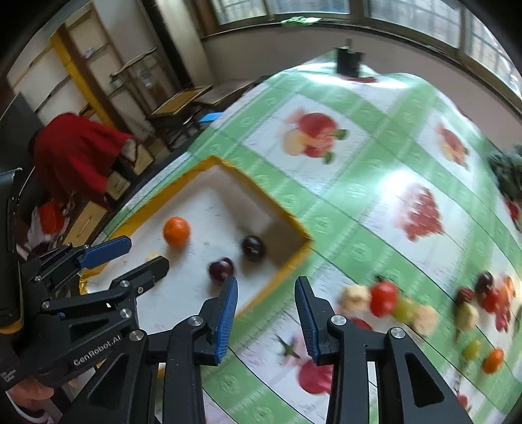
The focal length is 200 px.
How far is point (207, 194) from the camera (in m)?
0.264
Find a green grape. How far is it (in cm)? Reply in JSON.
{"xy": [405, 310], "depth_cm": 14.4}
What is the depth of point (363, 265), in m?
0.189
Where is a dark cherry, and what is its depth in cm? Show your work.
Pixel: (254, 250)
Opposite edges: (253, 235), (253, 261)
Size in the image = 261 - 235 = 26 px
Real size ≈ 2.6 cm
Distance = focal length · real size / size in the image = 200 · 2.6 / 26 = 20.0 cm
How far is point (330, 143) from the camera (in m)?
0.251
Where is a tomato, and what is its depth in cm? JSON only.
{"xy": [385, 292], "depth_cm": 15.0}
